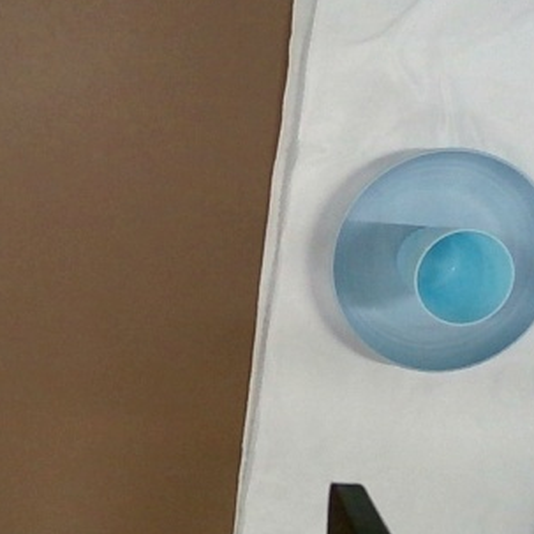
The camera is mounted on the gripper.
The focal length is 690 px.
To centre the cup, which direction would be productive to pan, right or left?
right
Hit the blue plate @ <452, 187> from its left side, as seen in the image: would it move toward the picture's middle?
no
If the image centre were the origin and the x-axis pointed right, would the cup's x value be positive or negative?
positive
